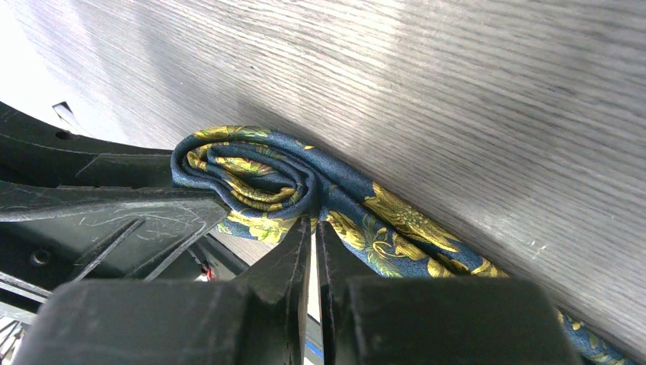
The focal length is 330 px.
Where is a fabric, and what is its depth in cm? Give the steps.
Position in the image: (276, 179)
Endpoints: (171, 161), (455, 237)
Size in the image = √((455 − 171)² + (237 − 161)²) = 294 px
True size ≈ 12.1 cm
Distance = focal length × true size / size in the image = 330 × 12.1 / 294 = 13.6 cm
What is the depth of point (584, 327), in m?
0.106
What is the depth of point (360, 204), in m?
0.132
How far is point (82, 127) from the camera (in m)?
0.425
